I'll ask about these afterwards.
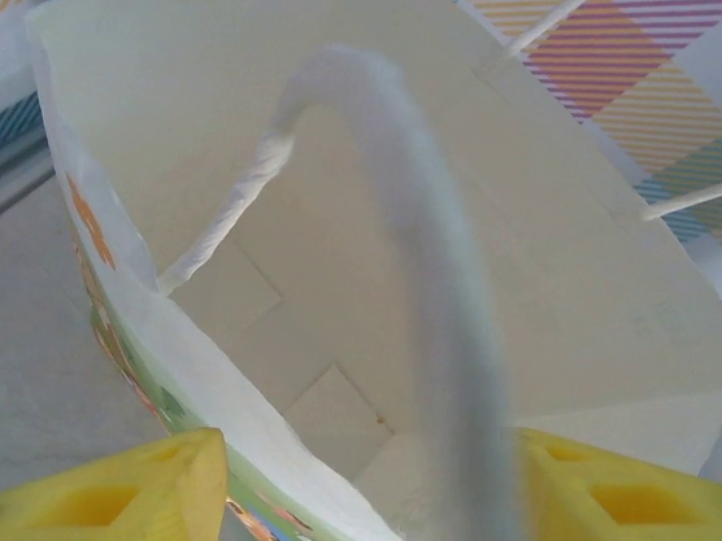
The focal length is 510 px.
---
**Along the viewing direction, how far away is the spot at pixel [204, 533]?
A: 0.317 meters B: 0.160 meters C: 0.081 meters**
C

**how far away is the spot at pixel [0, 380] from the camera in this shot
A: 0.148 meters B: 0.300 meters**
B

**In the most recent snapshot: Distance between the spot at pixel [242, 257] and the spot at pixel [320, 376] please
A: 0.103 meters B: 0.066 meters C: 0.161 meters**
A

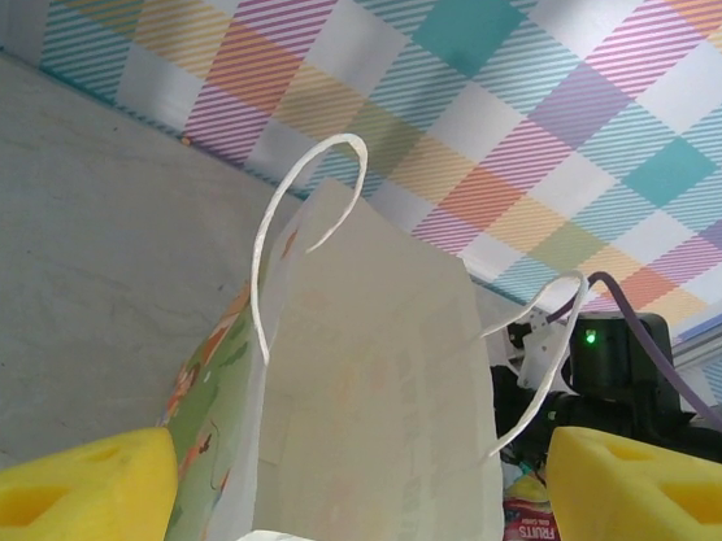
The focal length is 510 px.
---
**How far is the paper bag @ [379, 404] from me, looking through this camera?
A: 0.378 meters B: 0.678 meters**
A

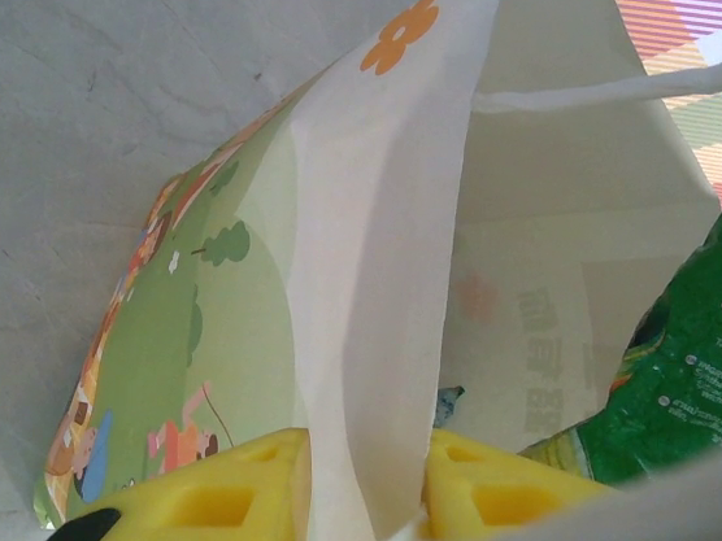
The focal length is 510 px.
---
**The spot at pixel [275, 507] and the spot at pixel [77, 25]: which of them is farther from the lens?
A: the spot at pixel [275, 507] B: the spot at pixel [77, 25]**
B

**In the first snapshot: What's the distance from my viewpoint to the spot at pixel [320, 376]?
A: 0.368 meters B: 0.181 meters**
A

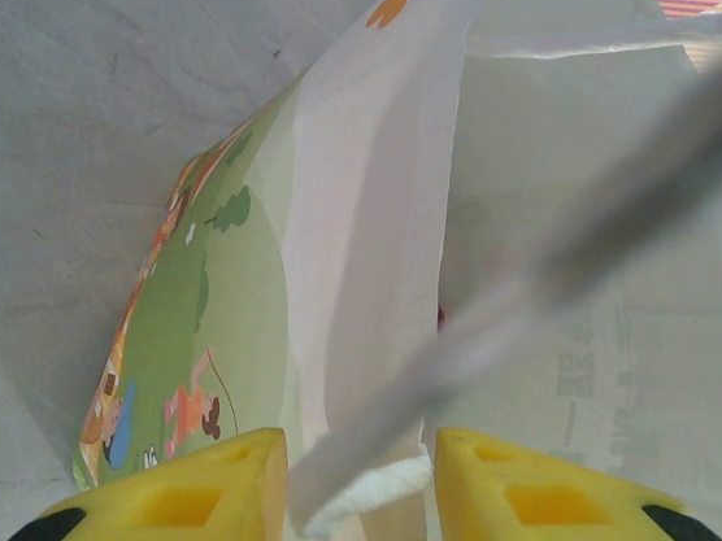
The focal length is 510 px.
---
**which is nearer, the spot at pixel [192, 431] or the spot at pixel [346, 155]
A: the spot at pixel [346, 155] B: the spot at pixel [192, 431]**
A

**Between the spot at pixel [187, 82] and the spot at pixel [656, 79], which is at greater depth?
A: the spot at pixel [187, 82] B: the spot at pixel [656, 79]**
A

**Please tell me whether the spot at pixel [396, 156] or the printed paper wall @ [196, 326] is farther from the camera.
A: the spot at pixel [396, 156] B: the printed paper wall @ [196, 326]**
B

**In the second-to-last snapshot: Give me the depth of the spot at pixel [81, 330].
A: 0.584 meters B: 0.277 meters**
B

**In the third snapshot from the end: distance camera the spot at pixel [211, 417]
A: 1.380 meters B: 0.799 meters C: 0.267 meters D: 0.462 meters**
C

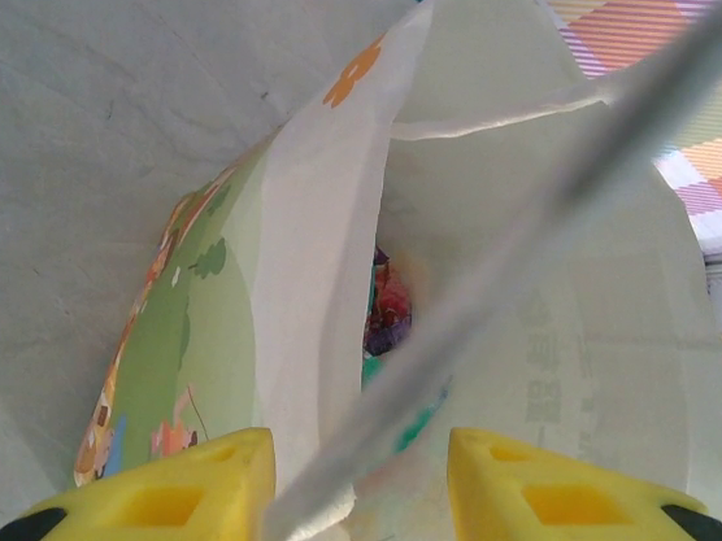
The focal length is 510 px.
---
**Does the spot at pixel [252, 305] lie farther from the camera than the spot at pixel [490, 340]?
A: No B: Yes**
A

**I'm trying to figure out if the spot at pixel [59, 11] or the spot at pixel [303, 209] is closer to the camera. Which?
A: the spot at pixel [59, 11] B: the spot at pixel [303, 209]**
B

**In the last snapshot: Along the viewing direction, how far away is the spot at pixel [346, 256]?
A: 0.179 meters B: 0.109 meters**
B

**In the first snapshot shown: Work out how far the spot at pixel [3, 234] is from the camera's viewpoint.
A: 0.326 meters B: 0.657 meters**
A

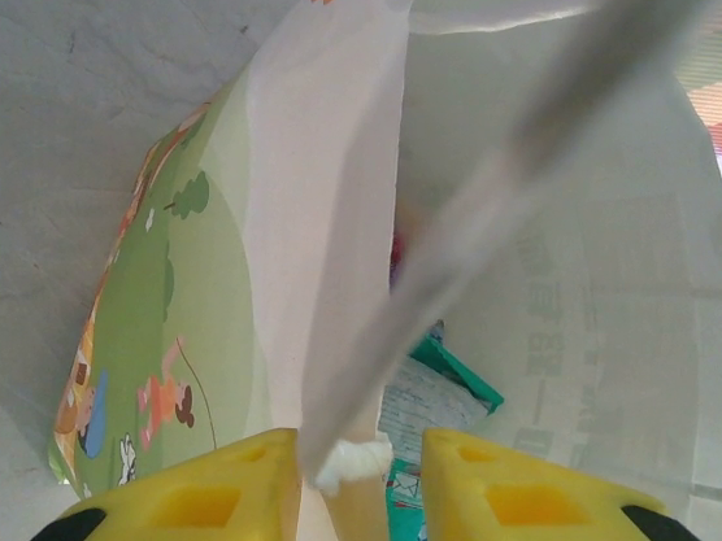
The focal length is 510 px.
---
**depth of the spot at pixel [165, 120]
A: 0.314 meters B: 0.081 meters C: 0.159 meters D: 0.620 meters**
A

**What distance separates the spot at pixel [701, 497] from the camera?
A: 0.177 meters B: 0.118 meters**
A

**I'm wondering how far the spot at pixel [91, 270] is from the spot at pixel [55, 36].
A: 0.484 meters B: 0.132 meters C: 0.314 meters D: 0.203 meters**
B

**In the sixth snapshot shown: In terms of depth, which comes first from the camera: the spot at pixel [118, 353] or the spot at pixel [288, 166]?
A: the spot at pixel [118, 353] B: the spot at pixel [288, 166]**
B

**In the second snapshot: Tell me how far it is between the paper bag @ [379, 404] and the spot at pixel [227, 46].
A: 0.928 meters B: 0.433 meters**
B

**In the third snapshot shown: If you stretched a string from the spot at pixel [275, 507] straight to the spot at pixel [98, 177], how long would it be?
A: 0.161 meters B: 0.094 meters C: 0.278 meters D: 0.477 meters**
C

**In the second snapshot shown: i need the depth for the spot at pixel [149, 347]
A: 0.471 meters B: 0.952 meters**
A

